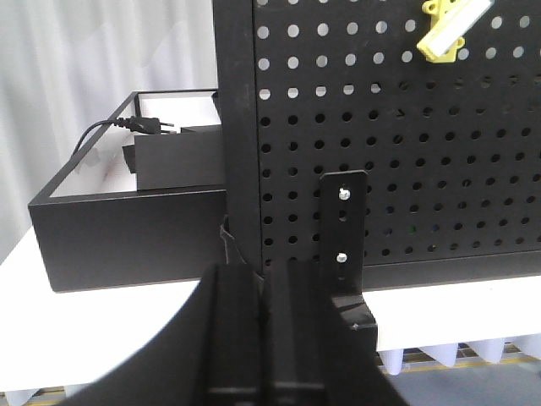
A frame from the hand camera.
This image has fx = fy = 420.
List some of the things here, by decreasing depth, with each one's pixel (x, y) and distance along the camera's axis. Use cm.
black rectangular box: [190, 158], 29.7 cm
black open box: [94, 228], 28.9 cm
black metal bracket: [342, 194], 25.7 cm
black perforated metal panel: [450, 153], 25.7 cm

